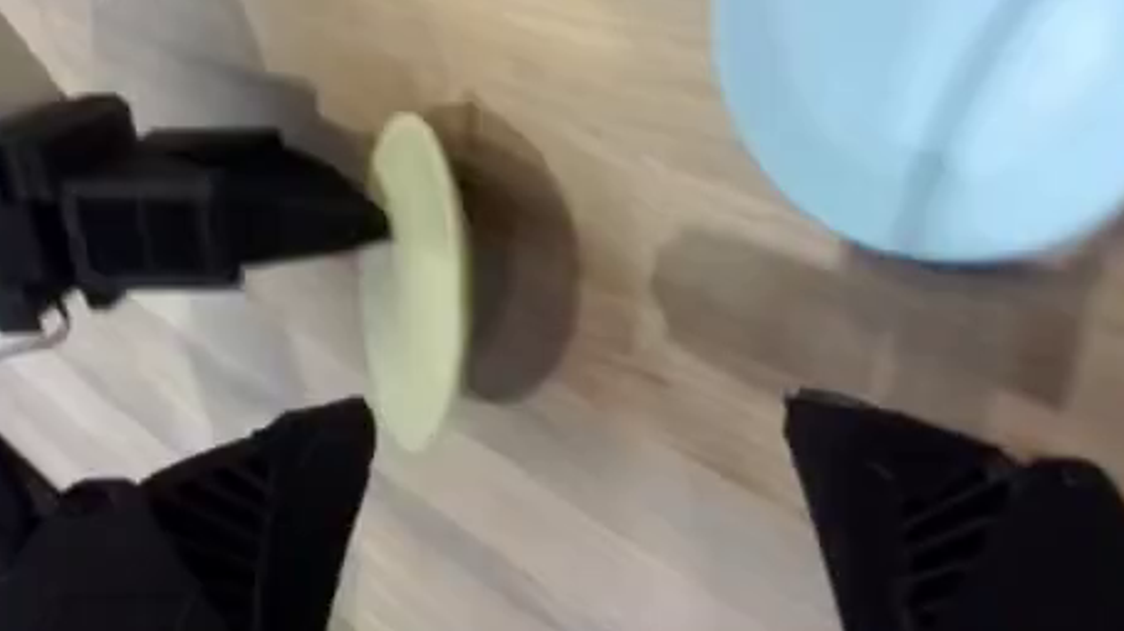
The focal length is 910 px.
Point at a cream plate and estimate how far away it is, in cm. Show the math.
Position in the image: (412, 278)
Opposite edges: (415, 115), (415, 451)
Size in pixels = 451 - 115 = 336 px
Real size ~ 11.3 cm
Depth = focal length * real size / size in pixels = 910 * 11.3 / 336 = 30.6 cm
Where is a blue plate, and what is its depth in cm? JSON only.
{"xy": [986, 65], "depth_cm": 20.5}
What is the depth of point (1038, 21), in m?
0.196
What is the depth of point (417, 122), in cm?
29.5
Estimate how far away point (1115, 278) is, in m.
0.206
